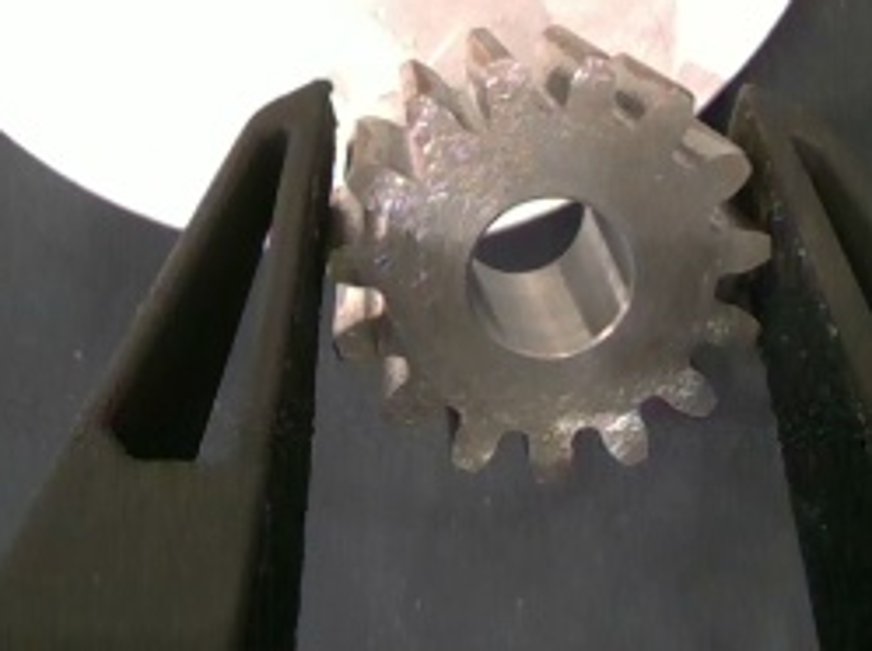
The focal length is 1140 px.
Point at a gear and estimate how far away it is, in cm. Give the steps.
Location: (530, 351)
Edge pixels: (527, 439), (575, 36)
Span in pixels = sqrt((575 - 527)^2 + (439 - 36)^2) = 406 px
True span: about 4.0 cm
Depth = focal length * true span / span in pixels = 1140 * 4.0 / 406 = 11.2 cm
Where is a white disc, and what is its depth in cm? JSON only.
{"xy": [110, 1], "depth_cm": 15.4}
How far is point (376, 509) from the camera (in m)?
0.177
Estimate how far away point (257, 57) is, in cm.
15.7
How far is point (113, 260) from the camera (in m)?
0.165
